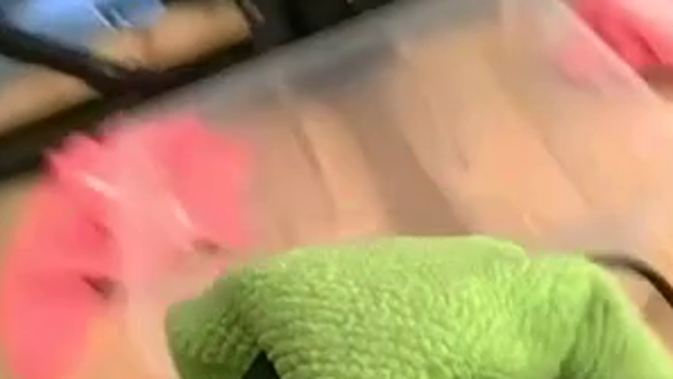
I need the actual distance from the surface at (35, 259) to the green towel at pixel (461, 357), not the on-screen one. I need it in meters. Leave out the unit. 0.543
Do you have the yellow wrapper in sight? No
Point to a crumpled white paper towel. No crumpled white paper towel visible
